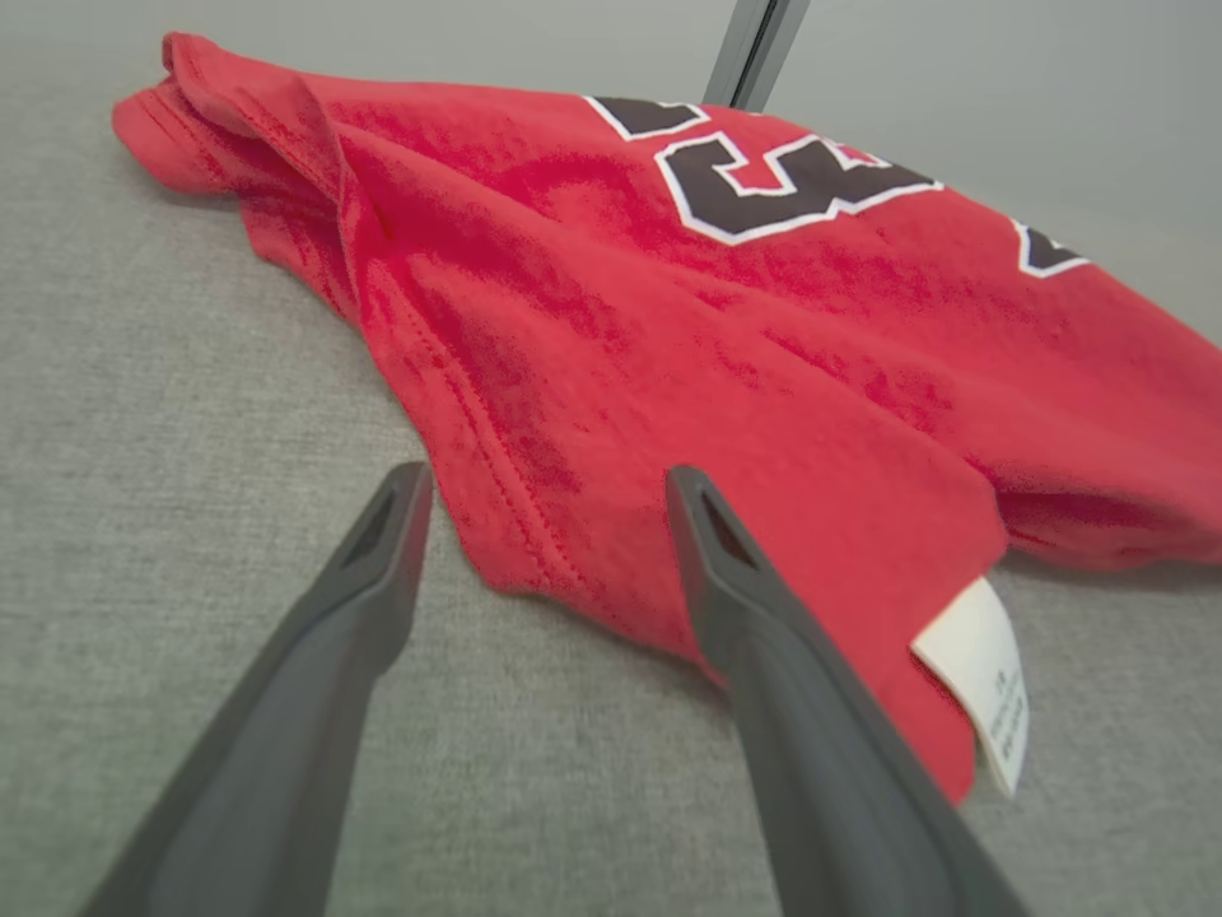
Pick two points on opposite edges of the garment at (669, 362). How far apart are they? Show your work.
Real size: about 30.7 cm
Endpoints: (115, 110), (1117, 567)
Apparent size = sqrt((1117 - 115)^2 + (567 - 110)^2) = 1101 px
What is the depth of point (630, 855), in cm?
10.0
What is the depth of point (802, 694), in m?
0.07
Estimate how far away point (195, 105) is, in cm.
18.2
